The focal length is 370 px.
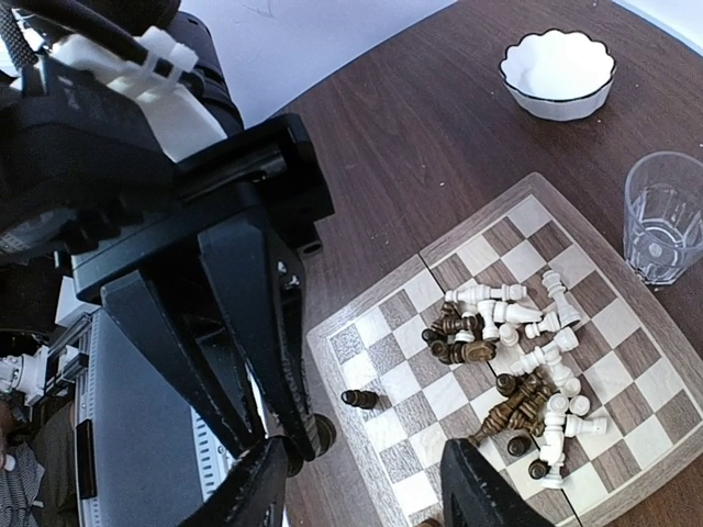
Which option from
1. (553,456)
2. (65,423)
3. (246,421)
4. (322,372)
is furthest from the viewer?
(65,423)

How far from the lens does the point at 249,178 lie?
0.110 m

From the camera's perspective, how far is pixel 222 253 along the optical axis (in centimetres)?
9.8

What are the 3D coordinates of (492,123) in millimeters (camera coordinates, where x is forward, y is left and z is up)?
(405, -162, 163)

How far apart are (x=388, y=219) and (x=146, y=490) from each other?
1.728ft

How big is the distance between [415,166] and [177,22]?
1.105ft

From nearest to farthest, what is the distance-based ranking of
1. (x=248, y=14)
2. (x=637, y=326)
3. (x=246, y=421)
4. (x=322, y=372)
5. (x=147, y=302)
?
(x=147, y=302) → (x=246, y=421) → (x=637, y=326) → (x=322, y=372) → (x=248, y=14)

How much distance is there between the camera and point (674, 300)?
0.236 m

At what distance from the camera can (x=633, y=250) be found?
9.34 inches

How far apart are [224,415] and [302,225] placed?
77mm

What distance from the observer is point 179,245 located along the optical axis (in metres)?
0.099

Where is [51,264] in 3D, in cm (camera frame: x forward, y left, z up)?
(133.0, 142.3, -1.7)

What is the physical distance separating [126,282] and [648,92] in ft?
1.661

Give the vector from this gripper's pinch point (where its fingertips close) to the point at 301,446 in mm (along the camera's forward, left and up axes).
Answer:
(16, 19, -5)

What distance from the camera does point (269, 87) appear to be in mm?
666

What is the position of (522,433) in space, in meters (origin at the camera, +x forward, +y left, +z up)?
(0.242, -0.124, -0.130)

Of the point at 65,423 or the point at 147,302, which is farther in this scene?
the point at 65,423

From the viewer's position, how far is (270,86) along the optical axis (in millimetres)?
664

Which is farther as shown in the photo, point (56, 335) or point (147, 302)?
point (56, 335)

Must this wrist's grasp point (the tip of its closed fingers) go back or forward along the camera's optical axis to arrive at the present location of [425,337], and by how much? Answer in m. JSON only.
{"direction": "forward", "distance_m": 0.196}

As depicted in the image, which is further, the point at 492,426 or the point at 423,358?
the point at 423,358

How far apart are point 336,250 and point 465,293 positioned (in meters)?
0.184

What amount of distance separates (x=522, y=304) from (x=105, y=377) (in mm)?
726

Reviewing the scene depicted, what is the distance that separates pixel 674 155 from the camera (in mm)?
200

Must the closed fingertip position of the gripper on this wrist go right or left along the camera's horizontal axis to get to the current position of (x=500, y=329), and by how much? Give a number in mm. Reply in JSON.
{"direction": "right", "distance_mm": 106}

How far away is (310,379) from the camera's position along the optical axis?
0.377 metres

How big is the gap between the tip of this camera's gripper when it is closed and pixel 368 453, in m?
0.232
